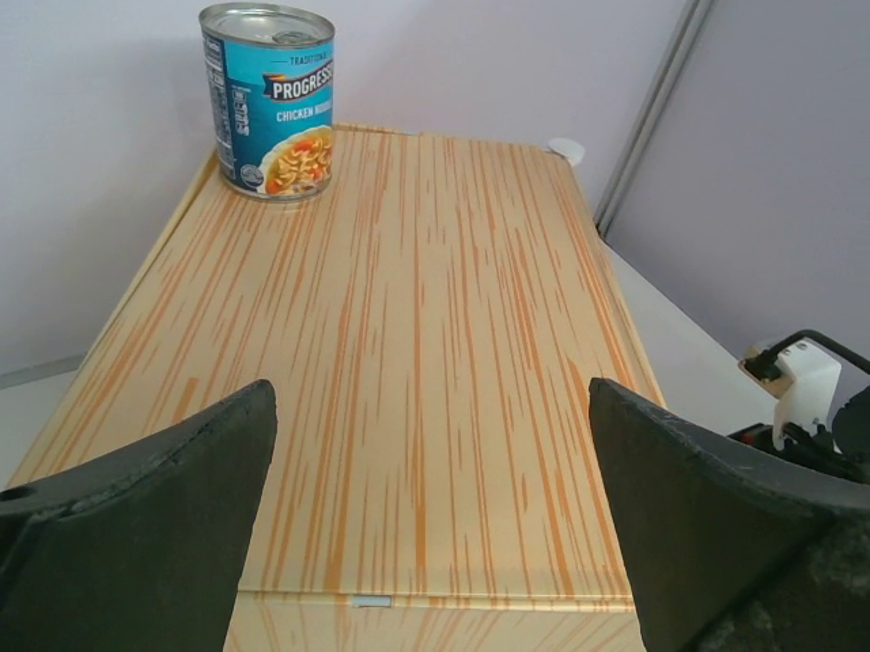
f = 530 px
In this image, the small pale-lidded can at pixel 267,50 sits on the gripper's left.
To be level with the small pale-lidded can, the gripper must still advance 25.5 centimetres.
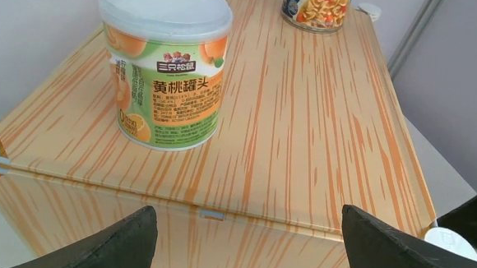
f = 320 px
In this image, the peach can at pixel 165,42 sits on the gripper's left.
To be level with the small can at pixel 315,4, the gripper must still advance 31.1 centimetres.
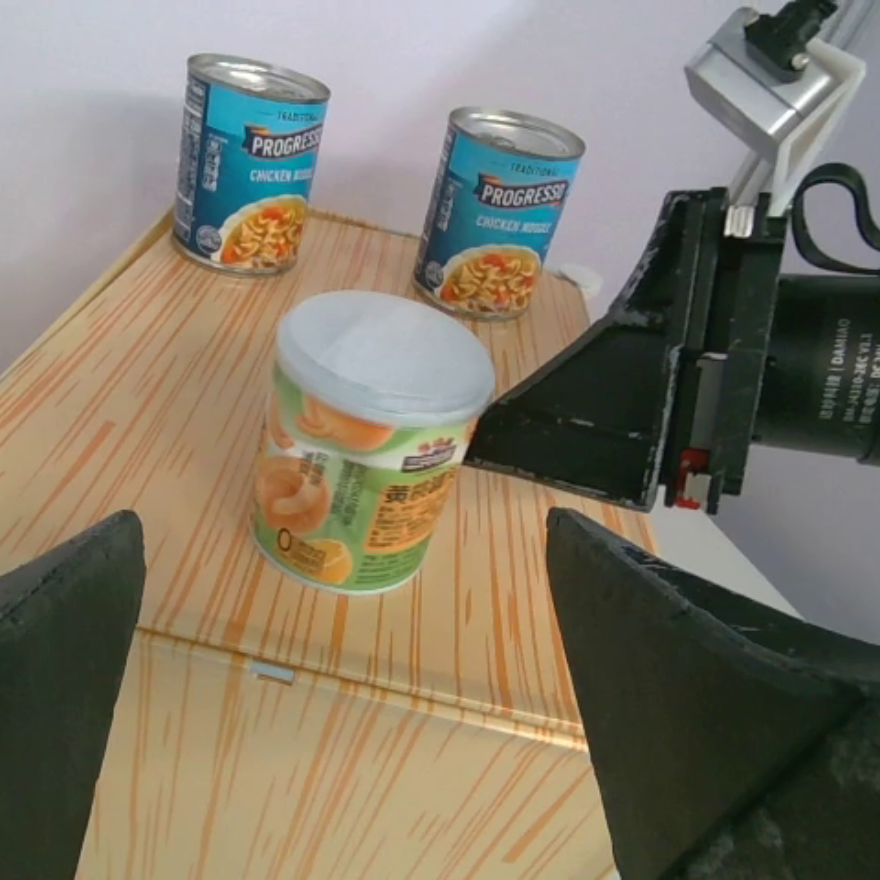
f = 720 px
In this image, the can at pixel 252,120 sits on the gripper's left.
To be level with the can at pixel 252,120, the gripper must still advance 31.4 centimetres.
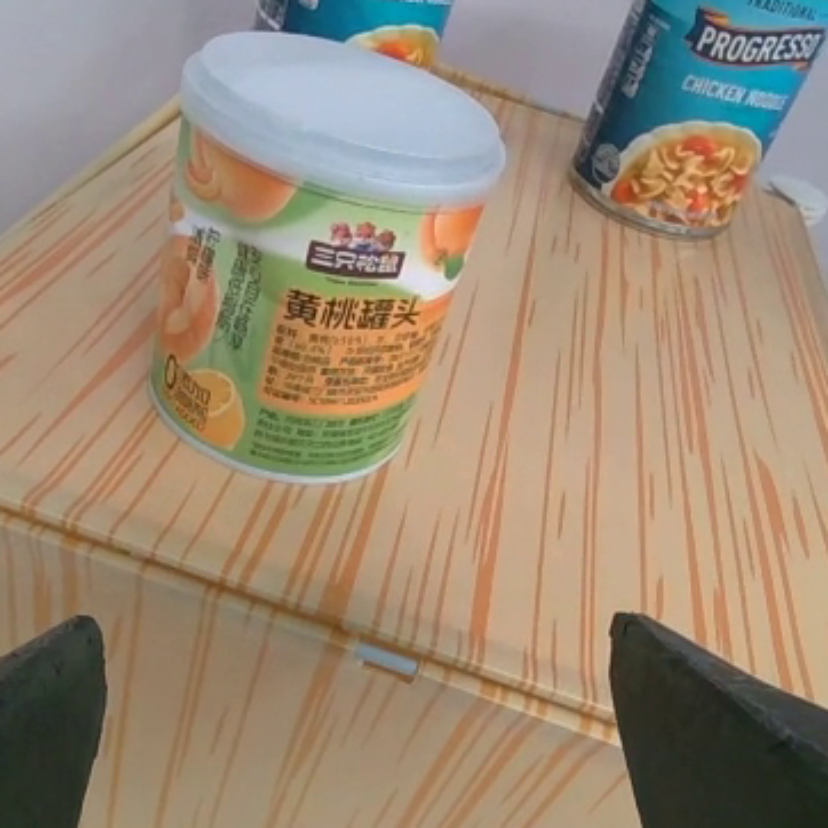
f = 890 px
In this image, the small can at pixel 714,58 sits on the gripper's right.
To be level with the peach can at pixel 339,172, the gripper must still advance 9.2 centimetres.
